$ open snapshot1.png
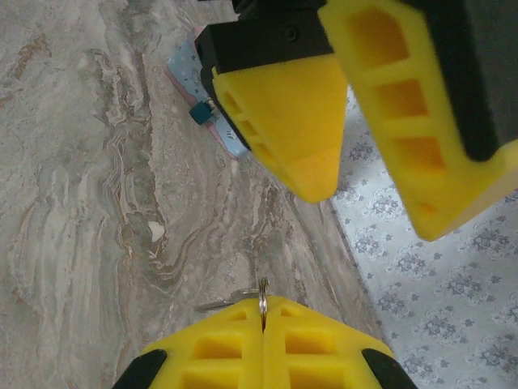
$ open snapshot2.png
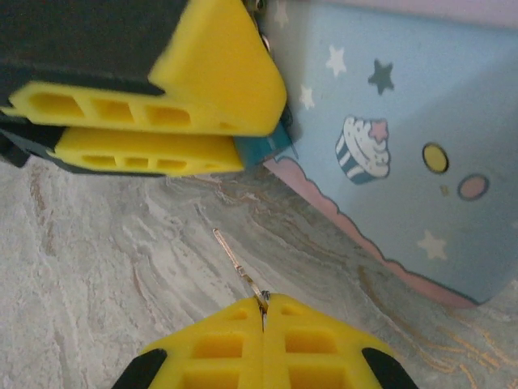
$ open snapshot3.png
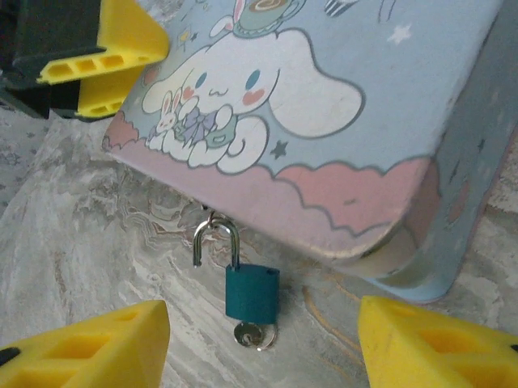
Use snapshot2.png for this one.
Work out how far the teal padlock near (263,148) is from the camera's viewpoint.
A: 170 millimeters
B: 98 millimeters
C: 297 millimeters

B: 98 millimeters

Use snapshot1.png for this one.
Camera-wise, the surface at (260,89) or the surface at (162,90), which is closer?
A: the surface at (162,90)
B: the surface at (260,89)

B: the surface at (260,89)

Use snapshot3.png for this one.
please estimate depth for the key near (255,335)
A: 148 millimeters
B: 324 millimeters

A: 148 millimeters

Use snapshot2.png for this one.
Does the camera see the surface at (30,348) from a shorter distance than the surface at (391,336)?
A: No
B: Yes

A: No

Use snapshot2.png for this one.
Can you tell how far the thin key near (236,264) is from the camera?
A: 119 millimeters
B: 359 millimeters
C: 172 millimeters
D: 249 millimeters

C: 172 millimeters

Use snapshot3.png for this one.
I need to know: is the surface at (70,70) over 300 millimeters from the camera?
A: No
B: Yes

A: No

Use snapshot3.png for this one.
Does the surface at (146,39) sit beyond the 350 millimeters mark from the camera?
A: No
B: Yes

A: No

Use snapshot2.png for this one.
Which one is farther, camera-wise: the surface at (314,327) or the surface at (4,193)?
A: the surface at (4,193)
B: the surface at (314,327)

A: the surface at (4,193)

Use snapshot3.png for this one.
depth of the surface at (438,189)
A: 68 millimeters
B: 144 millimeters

A: 68 millimeters

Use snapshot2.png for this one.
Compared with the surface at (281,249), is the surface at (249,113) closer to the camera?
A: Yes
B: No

A: Yes

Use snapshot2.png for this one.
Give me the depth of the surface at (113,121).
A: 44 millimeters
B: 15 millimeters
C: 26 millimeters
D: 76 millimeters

D: 76 millimeters

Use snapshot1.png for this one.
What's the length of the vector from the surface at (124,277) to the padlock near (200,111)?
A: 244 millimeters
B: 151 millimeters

A: 244 millimeters

